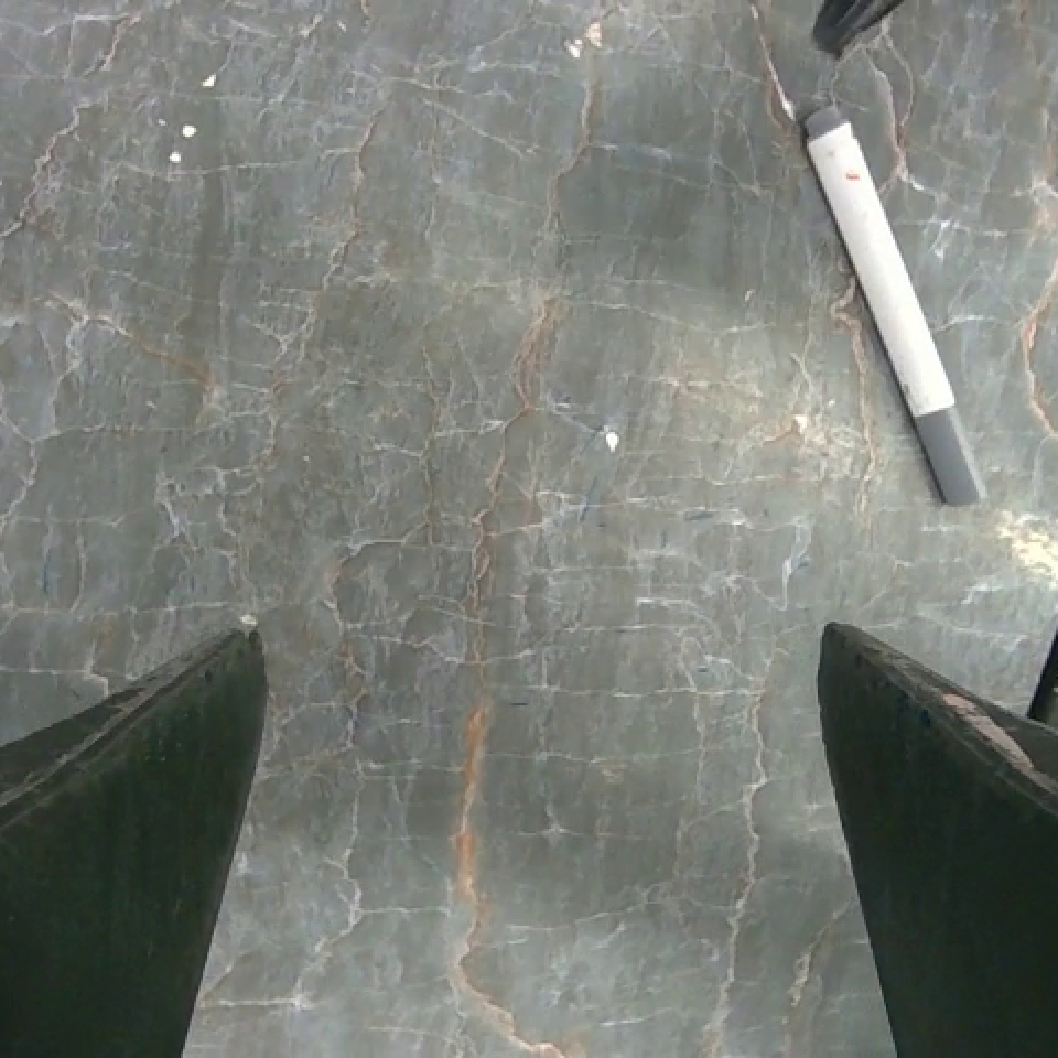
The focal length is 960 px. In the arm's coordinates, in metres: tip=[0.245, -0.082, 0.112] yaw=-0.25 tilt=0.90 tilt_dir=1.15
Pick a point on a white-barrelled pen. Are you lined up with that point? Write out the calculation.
White-barrelled pen: at (836, 155)
Where the gripper would land, going straight down: (459, 600)
Gap right in the picture ≈ 0.110 m
Gap up in the picture ≈ 0.125 m
Picture right, in the arm's axes = (cos(yaw), sin(yaw)) = (cos(-0.25), sin(-0.25)) = (0.969, -0.247)
Picture up, in the arm's axes = (-sin(yaw), cos(yaw)) = (0.247, 0.969)
Move = gap right × picture right + gap up × picture up = 0.110 × (0.969, -0.247) + 0.125 × (0.247, 0.969) = (0.137, 0.094) m
New position = tip + move = (0.245, -0.082) + (0.137, 0.094) = (0.382, 0.012) m
Length of the move = √(0.137² + 0.094²) = 0.166 m
Lined up (within 0.02 m)? 0.166 ≥ 0.02, so no
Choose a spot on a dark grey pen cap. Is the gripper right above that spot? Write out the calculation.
Dark grey pen cap: at (942, 428)
Where the gripper would land, going straight down: (459, 600)
Gap right in the picture ≈ 0.146 m
Gap up in the picture ≈ 0.048 m
Picture right, in the arm's axes = (cos(yaw), sin(yaw)) = (cos(-0.25), sin(-0.25)) = (0.969, -0.247)
Picture up, in the arm's axes = (-sin(yaw), cos(yaw)) = (0.247, 0.969)
Move = gap right × picture right + gap up × picture up = 0.146 × (0.969, -0.247) + 0.048 × (0.247, 0.969) = (0.153, 0.010) m
New position = tip + move = (0.245, -0.082) + (0.153, 0.010) = (0.398, -0.072) m
Length of the move = √(0.153² + 0.010²) = 0.153 m
Lined up (within 0.02 m)? 0.153 ≥ 0.02, so no
